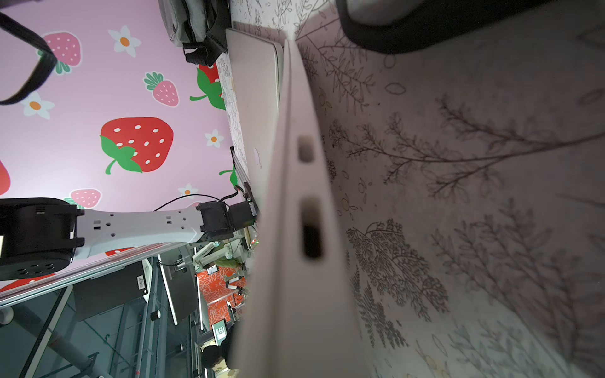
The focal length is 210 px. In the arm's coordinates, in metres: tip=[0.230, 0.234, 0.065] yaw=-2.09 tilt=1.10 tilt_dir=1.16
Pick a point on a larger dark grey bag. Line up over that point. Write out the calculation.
Larger dark grey bag: pixel (196, 20)
Going straight down, the gripper lands at: (399, 254)
Error right in the image ~ -0.399 m
Error up in the image ~ 0.123 m
Image right, in the arm's axes = (cos(yaw), sin(yaw)) = (cos(-2.09), sin(-2.09)) = (-0.496, -0.868)
Image up, in the arm's axes = (-sin(yaw), cos(yaw)) = (0.868, -0.496)
Move = error right * image right + error up * image up = -0.399 * (-0.496, -0.868) + 0.123 * (0.868, -0.496) = (0.305, 0.285) m
Target = tip + move = (0.230, 0.234) + (0.305, 0.285) = (0.535, 0.519) m
Distance to move = sqrt(0.305**2 + 0.285**2) = 0.417 m
Lined up before the move (within 0.02 m)? 0.417 >= 0.02, so no
